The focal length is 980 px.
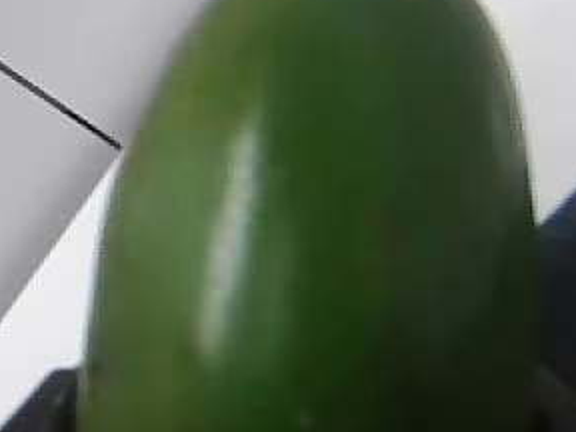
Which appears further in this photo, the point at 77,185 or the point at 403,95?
the point at 77,185

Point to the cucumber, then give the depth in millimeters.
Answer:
(313, 281), 84 millimeters

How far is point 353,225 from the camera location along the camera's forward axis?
0.277 feet

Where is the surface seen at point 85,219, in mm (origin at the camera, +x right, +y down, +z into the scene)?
(-138, 2, 668)

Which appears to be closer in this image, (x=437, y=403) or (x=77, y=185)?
(x=437, y=403)

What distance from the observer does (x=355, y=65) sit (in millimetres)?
86

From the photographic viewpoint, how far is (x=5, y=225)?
0.676 m

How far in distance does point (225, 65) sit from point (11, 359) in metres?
0.591

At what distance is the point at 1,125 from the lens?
2.109ft

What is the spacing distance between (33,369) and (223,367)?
56.2 centimetres

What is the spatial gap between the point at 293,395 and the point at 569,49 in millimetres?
396

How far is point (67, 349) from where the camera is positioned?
0.606m

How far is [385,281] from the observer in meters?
0.085

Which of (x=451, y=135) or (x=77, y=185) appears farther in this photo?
(x=77, y=185)

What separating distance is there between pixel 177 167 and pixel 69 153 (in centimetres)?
60.6

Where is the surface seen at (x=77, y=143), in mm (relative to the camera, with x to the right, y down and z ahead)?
(-145, -50, 679)

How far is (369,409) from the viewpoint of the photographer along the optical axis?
86mm

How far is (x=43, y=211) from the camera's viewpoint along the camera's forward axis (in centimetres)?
68.7
